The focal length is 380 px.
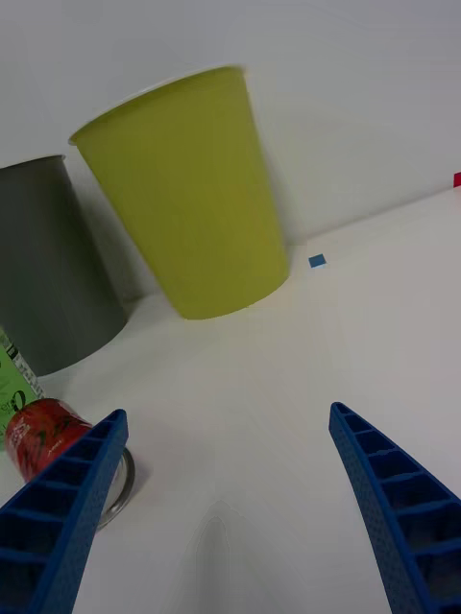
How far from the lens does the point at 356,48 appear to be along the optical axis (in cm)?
46.1

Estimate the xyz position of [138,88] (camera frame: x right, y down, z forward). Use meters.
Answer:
(-0.118, -0.286, 0.486)

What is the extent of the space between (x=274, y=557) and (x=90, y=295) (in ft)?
1.253

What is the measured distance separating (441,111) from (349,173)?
13.5cm

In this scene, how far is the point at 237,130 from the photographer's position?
1.212 ft

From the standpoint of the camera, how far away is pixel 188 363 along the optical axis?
1.171 feet

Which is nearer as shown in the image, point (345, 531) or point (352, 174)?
point (345, 531)

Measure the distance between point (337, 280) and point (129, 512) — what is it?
11.41 inches

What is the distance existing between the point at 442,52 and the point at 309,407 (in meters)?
0.487

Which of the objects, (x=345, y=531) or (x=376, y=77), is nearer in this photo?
(x=345, y=531)

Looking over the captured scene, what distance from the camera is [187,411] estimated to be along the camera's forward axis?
0.287 meters

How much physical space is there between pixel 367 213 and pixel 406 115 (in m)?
0.134

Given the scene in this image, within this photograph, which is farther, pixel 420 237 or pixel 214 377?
pixel 420 237

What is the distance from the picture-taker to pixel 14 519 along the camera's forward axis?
0.094 m

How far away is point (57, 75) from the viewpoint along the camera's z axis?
48.2 cm

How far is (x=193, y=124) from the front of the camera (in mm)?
341

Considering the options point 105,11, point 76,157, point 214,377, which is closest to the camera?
point 214,377

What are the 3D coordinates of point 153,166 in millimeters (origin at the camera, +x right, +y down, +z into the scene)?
(-71, -133, 352)

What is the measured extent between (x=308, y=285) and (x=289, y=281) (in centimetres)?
3.4

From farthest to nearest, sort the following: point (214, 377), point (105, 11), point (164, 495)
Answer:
point (105, 11)
point (214, 377)
point (164, 495)

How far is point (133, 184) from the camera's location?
0.366 m

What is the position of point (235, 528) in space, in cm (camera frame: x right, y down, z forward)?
(0.3, 10.9, 18.4)

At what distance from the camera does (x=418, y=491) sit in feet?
0.342
